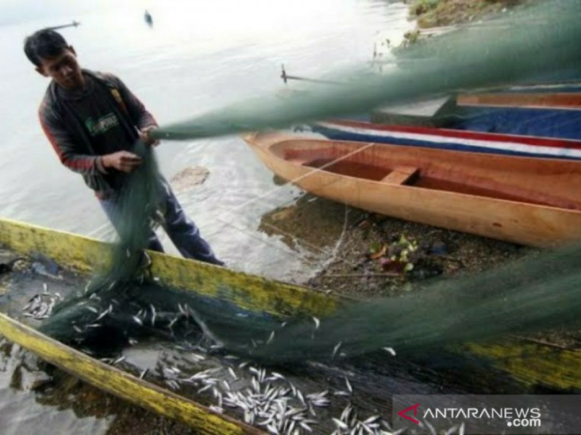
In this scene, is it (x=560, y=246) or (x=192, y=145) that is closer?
(x=560, y=246)

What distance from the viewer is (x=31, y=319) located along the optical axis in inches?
215

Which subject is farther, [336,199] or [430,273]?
[336,199]

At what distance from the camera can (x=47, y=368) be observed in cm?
548

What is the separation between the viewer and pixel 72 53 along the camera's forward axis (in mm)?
4053

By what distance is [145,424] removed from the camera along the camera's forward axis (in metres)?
4.48

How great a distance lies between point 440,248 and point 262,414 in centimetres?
326

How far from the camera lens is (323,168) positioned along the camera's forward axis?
743 centimetres

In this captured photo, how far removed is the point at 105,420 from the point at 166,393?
1.66 m

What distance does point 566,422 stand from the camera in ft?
10.2

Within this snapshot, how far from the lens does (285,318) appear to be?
4387 mm

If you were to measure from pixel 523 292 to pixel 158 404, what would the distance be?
304 centimetres

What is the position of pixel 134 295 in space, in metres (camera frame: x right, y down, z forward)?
(-1.88, 0.95, 5.30)

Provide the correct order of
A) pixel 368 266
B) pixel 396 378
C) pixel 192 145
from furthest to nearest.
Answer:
pixel 192 145 → pixel 368 266 → pixel 396 378

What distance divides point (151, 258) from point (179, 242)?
1.45ft

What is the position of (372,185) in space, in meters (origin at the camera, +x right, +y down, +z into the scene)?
(1.14, -0.45, 6.11)

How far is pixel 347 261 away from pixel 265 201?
9.32ft

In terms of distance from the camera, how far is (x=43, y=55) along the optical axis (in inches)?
150

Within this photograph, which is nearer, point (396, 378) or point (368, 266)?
point (396, 378)

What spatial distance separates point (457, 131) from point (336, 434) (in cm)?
502

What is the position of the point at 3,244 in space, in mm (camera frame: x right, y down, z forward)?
(-4361, 418, 6675)

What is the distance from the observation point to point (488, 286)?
10.9ft

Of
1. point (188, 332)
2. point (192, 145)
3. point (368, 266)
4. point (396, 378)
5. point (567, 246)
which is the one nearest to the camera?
point (567, 246)
